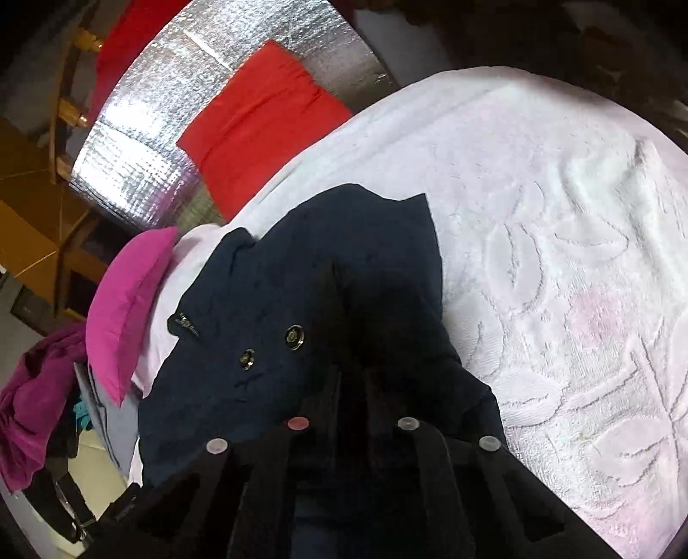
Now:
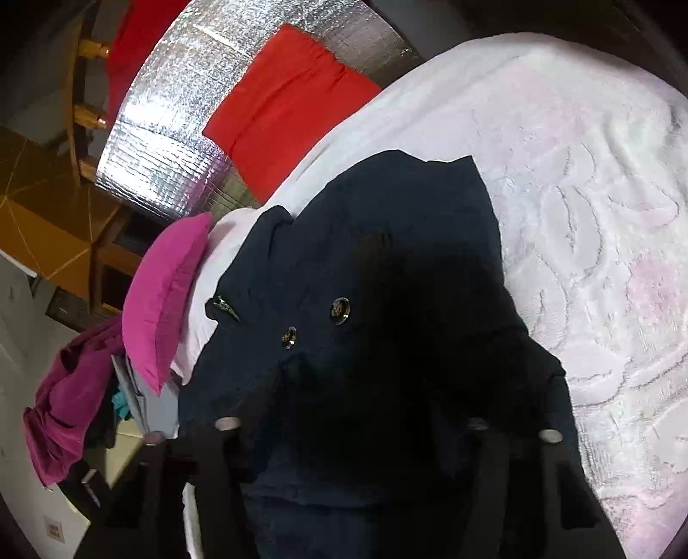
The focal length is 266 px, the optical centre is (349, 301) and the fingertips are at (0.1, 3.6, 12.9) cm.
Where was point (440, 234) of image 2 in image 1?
[384, 273]
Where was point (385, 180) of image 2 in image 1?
[343, 213]
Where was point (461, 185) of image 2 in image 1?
[410, 223]
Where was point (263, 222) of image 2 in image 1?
[226, 243]
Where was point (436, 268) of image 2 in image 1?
[377, 306]
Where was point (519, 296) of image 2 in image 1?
[458, 327]
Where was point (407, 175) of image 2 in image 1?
[363, 210]
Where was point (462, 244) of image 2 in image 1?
[404, 281]
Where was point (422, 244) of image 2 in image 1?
[367, 283]
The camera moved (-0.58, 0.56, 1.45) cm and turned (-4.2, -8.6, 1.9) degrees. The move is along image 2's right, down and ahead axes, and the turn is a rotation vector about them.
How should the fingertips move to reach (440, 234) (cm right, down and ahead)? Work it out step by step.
Same point in image 1: (384, 273)
Lens distortion: too large to triangulate
Depth: about 13.9 cm
Right of the camera: about 5.1 cm
Down from the camera: about -3.7 cm
Offset = (right, down, depth) - fingertips = (5.1, -3.7, 13.9) - (0.1, 3.6, 12.9) = (5.0, -7.3, 1.0) cm
Is that point where the fingertips would close? no
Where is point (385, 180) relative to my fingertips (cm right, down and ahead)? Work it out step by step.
Same point in image 1: (343, 213)
Lens distortion: too large to triangulate
Depth: about 18.3 cm
Right of the camera: about 2.7 cm
Down from the camera: about -9.1 cm
Offset = (right, down, depth) - fingertips = (2.7, -9.1, 18.3) - (0.1, 3.6, 12.9) = (2.6, -12.7, 5.4) cm
Is that point where the fingertips would close? no
